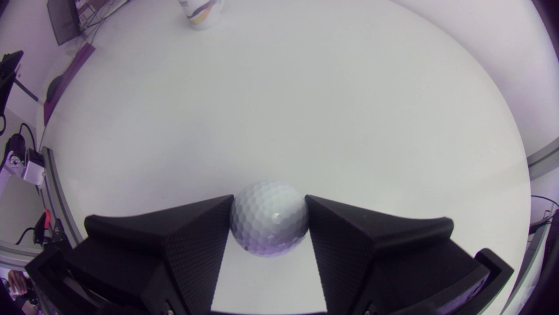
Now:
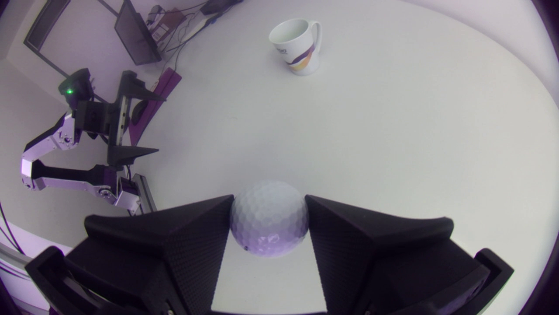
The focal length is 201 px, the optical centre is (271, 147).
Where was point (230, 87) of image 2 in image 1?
[135, 48]
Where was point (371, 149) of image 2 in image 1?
[261, 82]
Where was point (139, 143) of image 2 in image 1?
[49, 122]
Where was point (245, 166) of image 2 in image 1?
[135, 114]
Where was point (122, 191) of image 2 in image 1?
[29, 162]
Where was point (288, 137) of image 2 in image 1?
[178, 81]
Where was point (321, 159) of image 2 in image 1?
[207, 96]
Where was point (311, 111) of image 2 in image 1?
[204, 56]
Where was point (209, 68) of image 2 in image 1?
[120, 37]
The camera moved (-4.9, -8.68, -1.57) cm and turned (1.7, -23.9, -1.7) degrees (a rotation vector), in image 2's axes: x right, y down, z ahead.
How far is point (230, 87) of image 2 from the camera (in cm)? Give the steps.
Match in image 1: (135, 48)
Lens distortion: too large to triangulate
Estimated depth ≈ 49.7 cm
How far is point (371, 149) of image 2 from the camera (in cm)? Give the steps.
Match in image 1: (261, 82)
Lens distortion: too large to triangulate
Estimated depth ≈ 27.8 cm
